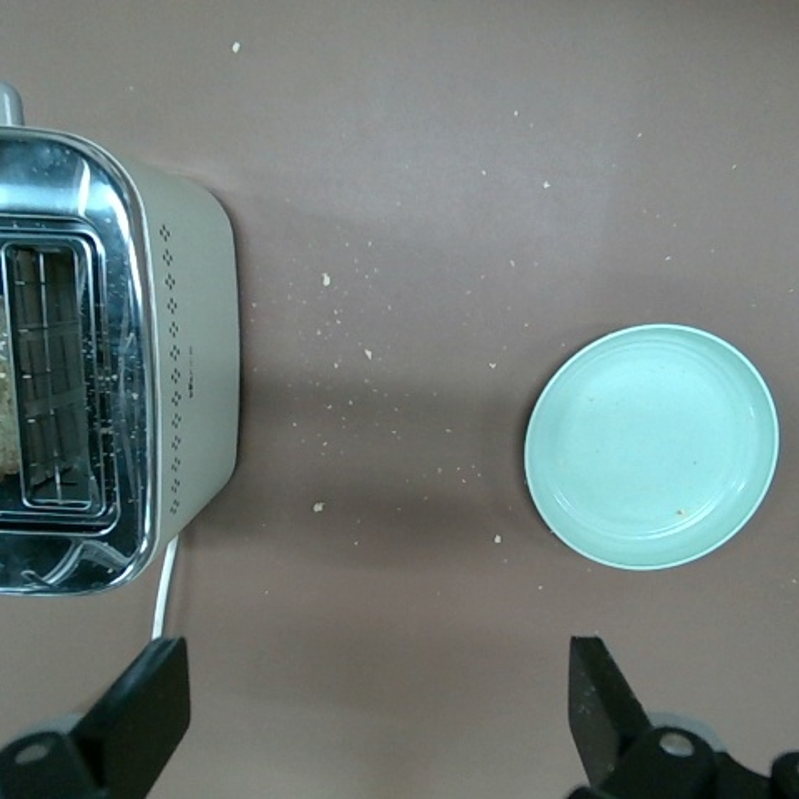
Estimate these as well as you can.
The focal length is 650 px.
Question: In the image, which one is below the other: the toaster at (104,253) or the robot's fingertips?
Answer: the robot's fingertips

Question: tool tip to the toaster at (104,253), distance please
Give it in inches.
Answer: 10.0

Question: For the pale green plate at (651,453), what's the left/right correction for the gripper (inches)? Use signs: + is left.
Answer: -7.7

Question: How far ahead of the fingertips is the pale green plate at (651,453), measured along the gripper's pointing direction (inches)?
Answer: 14.0

